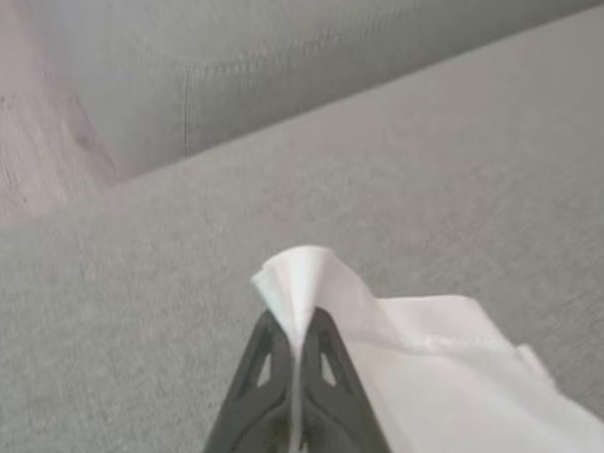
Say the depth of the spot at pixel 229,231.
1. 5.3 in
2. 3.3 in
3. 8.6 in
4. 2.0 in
3
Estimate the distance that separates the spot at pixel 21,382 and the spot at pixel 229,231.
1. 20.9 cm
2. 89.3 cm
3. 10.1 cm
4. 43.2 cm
3
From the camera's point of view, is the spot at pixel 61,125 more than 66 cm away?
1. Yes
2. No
1
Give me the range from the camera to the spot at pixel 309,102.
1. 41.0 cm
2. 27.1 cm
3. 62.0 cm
1
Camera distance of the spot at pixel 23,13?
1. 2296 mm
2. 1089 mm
2
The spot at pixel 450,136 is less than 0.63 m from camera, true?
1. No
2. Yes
2
